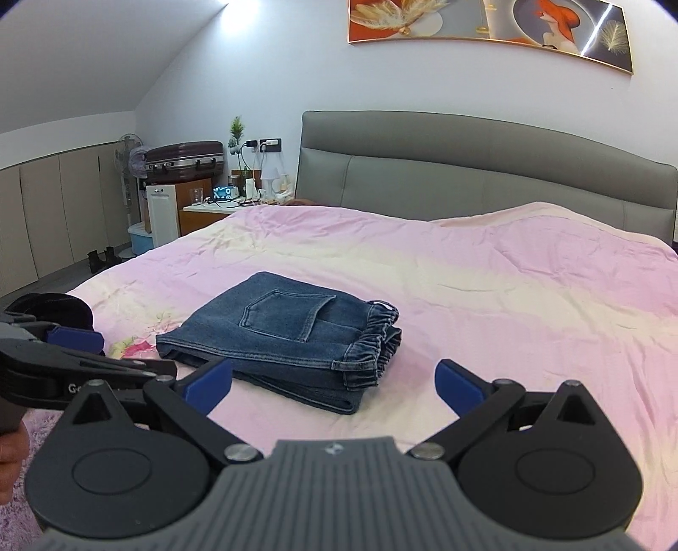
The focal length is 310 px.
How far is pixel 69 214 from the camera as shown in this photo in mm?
2238

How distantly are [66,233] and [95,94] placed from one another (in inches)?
54.03

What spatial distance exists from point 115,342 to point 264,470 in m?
0.600

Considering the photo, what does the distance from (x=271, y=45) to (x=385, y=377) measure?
6.946 feet

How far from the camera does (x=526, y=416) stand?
7.5 cm

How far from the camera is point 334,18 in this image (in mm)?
1361

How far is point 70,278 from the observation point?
7.695 feet

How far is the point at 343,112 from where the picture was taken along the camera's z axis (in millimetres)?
1486

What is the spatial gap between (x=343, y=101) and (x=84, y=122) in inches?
104.70

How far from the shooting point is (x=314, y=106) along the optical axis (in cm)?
163.2

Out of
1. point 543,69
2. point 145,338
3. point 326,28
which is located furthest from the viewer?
point 326,28

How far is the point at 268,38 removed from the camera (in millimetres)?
1594

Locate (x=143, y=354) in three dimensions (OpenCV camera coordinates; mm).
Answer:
(-326, 116, 464)

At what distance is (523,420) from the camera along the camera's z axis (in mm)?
75

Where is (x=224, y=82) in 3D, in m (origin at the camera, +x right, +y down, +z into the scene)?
(-0.806, -1.491, 1.873)

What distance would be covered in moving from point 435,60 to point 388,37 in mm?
288

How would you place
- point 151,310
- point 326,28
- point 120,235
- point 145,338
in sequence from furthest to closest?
1. point 120,235
2. point 326,28
3. point 151,310
4. point 145,338

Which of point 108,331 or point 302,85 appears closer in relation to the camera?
point 108,331

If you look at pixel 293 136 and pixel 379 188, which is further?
pixel 293 136

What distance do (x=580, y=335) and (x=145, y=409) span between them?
0.687m

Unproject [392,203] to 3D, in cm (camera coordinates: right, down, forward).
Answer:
(25.2, -36.1, 133.0)

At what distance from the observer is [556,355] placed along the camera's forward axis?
446 mm

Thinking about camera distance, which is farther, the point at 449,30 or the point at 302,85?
the point at 302,85
